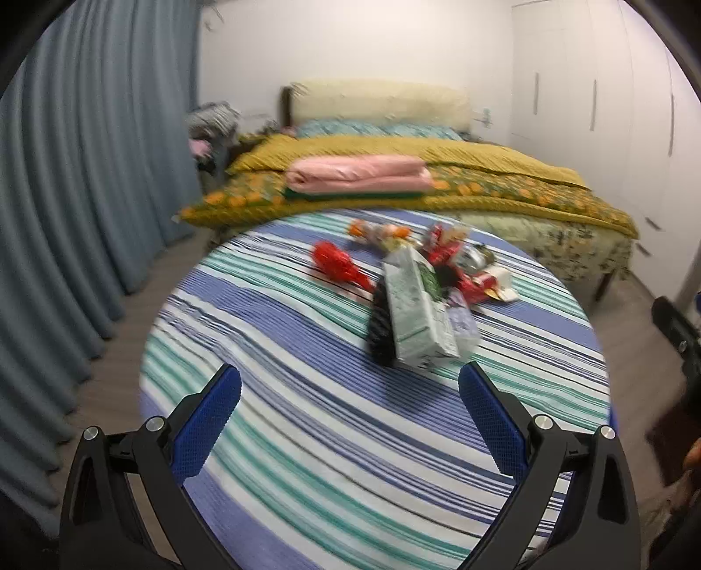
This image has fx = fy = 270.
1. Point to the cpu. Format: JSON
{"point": null}
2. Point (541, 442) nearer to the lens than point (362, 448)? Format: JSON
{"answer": true}
